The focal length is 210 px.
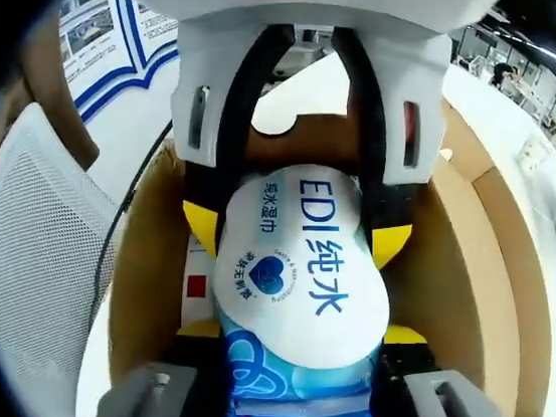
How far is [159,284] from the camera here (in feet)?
0.341

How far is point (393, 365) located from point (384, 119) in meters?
0.092

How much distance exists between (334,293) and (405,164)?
61mm

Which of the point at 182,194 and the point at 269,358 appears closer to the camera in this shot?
the point at 269,358

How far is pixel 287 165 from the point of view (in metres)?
0.147

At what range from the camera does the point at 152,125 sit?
118.4 cm

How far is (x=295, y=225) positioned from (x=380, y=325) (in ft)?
0.190

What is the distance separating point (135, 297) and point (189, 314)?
4.7cm

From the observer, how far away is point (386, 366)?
5.5 cm

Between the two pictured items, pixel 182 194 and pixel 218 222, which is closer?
pixel 218 222

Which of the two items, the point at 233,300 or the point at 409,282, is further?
the point at 409,282

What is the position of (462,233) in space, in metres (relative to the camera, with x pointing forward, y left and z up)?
(0.074, -0.090, -0.011)

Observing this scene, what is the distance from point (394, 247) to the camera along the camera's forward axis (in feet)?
0.314

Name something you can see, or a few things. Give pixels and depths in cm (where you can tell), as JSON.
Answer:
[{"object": "open cardboard shoe box", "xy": [492, 266]}, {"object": "red square", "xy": [198, 286], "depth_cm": 12.8}]

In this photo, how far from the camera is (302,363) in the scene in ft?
0.212

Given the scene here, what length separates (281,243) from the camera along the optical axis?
0.090m

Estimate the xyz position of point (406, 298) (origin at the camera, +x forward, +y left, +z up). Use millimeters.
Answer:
(102, -76, -54)

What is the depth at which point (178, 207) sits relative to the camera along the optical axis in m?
0.135
